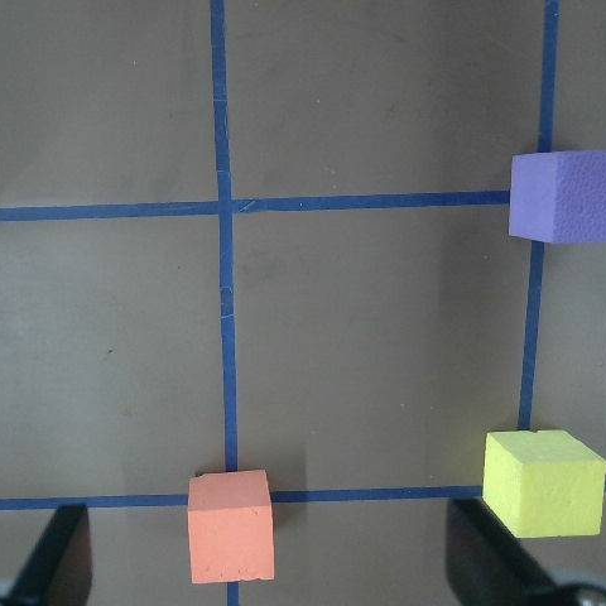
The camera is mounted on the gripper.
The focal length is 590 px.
The Euclidean distance from the gripper fingertips to the block @ (231, 530) is 28.6 cm.
